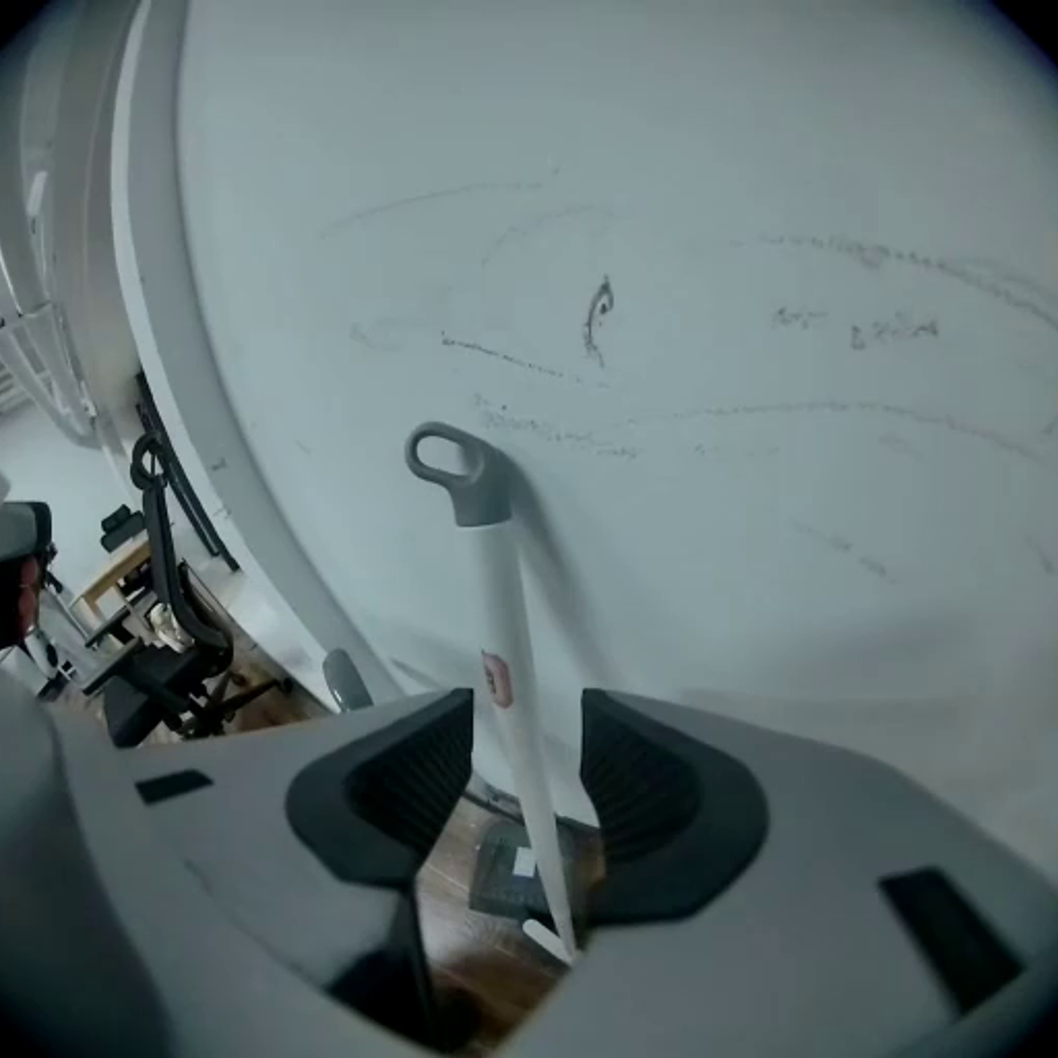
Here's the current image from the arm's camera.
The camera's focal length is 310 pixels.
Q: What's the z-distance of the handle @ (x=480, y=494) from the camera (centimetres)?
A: 11.6
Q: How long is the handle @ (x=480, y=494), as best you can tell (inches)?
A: 1.9
